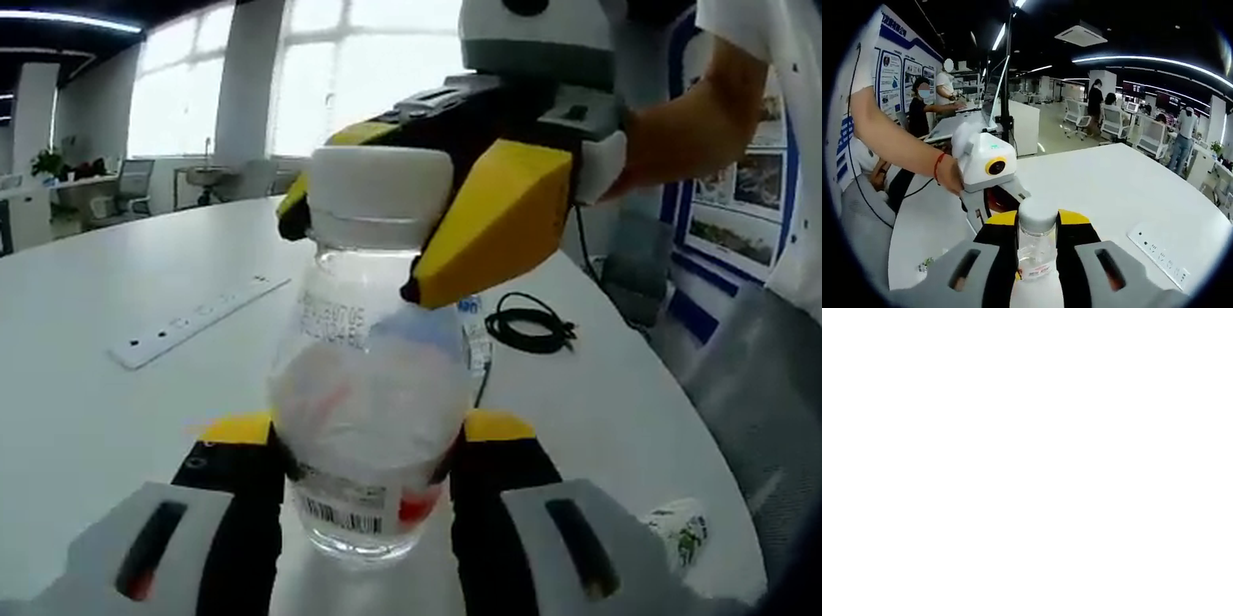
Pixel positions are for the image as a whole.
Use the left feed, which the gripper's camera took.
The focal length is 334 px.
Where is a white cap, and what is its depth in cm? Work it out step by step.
Pixel: (368, 195)
Opposite edges: (307, 197), (447, 197)
Size in pixels = 447 - 307 = 140 px
Physical size ≈ 3.1 cm
Distance from the camera = focal length * physical size / size in pixels = 334 * 3.1 / 140 = 7.4 cm
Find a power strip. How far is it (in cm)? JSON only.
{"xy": [200, 320], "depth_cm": 34.3}
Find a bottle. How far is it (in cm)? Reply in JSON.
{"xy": [368, 396], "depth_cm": 7.1}
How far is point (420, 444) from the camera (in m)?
0.073
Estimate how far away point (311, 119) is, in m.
2.646
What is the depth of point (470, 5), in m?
0.116
